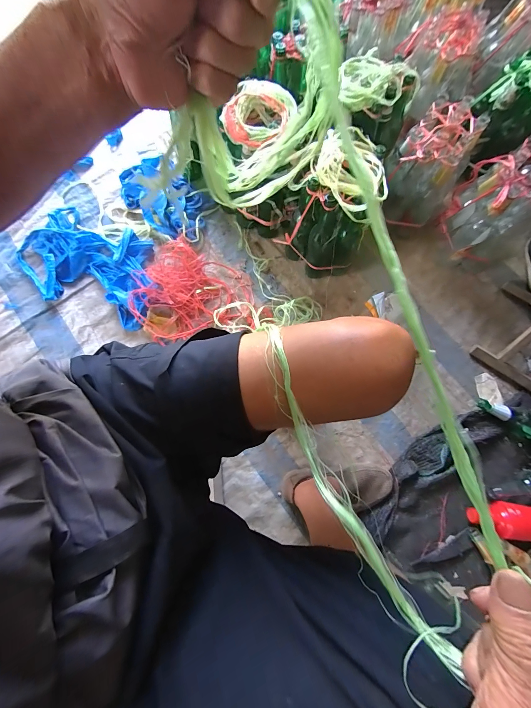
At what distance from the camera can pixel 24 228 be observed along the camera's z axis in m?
0.935

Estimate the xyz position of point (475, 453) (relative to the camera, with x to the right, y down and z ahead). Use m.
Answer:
(0.571, 0.271, 0.773)

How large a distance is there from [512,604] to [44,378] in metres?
0.440

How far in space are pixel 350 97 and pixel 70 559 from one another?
1.006 meters

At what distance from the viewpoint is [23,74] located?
0.650ft

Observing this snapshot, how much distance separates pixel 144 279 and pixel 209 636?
798 mm

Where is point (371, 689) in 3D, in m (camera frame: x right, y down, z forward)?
(0.087, 0.277, 0.235)

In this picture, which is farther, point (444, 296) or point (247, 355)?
point (444, 296)

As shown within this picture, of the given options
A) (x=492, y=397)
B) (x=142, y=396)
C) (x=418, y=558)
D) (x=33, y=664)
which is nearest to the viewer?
(x=33, y=664)

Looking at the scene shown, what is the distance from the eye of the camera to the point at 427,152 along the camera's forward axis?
27.94 inches

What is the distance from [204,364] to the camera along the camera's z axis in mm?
311

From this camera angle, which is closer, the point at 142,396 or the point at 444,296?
the point at 142,396

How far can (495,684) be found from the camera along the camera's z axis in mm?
144

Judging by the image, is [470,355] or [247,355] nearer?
[247,355]

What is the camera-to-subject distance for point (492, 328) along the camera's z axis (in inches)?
35.95

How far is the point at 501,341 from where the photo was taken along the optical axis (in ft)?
2.982

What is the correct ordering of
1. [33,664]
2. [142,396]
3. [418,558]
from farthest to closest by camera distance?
[418,558] > [142,396] > [33,664]

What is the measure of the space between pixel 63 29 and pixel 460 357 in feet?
3.359

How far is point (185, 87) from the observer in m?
0.219

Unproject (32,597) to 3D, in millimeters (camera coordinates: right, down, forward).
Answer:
(-171, 178, 208)

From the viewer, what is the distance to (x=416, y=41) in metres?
0.877

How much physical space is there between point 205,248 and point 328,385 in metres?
0.783

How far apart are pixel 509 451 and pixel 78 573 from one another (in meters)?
1.015
